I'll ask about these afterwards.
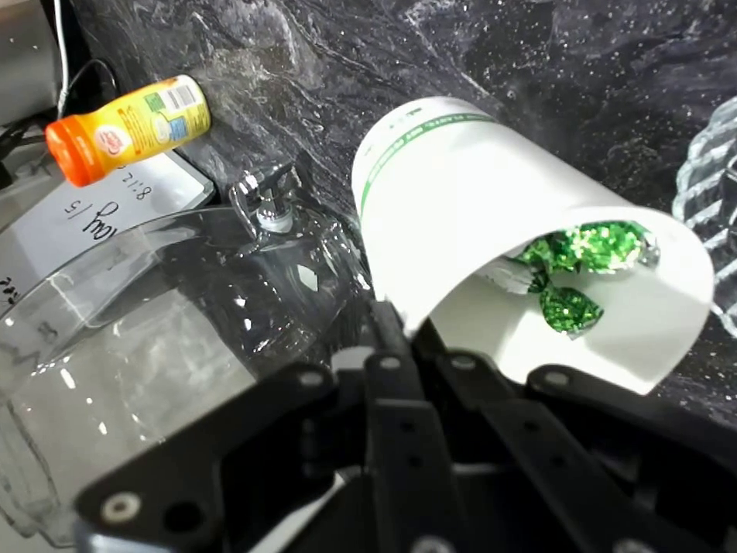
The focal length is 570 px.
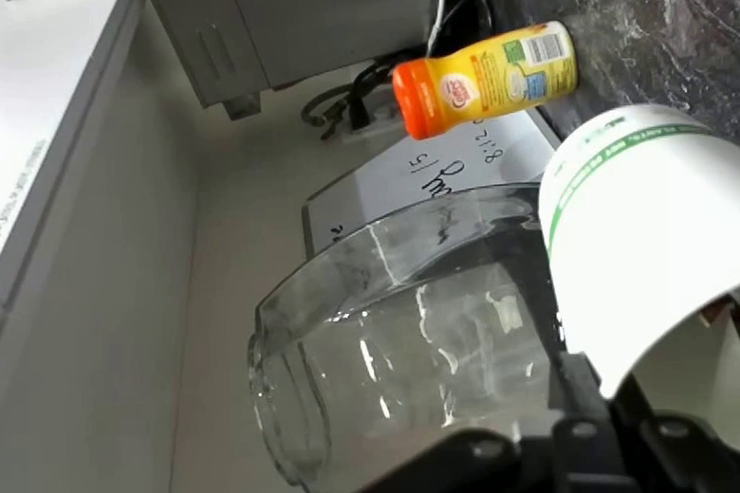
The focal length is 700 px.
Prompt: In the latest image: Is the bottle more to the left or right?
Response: Right.

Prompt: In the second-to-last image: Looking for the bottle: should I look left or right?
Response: Left.

